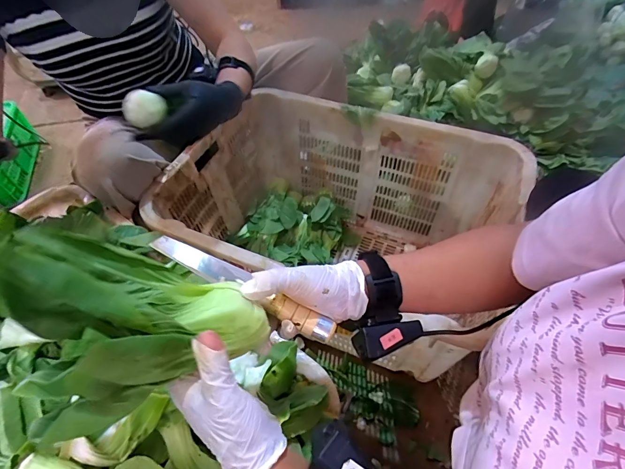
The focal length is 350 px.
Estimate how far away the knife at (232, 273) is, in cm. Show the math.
Opposite edges: (159, 237), (331, 335)
Actual span across the view ≈ 20.0 cm
Span in the image = √((331 - 159)² + (335 - 237)²) = 198 px
Distance = focal length × actual span / span in the image = 350 × 20.0 / 198 = 35.4 cm
